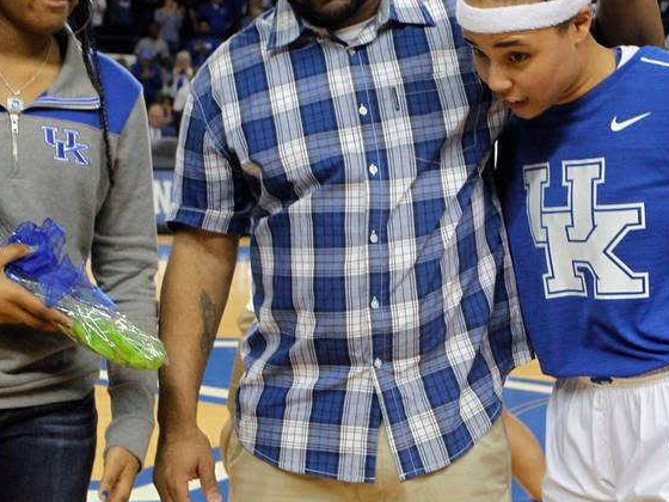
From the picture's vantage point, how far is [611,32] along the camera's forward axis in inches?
86.6

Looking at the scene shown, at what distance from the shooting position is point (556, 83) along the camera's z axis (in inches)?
78.0

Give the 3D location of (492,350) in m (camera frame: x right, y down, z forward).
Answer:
(0.26, 0.17, 2.17)

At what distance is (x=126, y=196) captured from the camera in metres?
2.21

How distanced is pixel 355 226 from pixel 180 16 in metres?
15.4

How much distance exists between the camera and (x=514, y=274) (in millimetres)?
2172

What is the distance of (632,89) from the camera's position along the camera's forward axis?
6.63ft

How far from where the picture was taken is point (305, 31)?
82.1 inches

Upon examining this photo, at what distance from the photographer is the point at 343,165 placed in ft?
6.69

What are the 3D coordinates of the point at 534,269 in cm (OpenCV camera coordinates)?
(32, 3, 211)

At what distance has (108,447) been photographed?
2115mm

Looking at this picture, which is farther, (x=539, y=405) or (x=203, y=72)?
(x=539, y=405)

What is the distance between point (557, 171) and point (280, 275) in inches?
18.5

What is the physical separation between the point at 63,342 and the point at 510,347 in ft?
2.37

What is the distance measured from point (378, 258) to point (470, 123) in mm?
276

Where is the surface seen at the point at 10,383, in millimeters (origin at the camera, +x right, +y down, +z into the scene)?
(-485, 198, 2032)

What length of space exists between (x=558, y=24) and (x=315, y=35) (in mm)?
394

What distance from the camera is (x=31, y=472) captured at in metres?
2.07

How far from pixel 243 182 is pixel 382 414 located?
1.46 ft

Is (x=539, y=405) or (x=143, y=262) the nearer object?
(x=143, y=262)
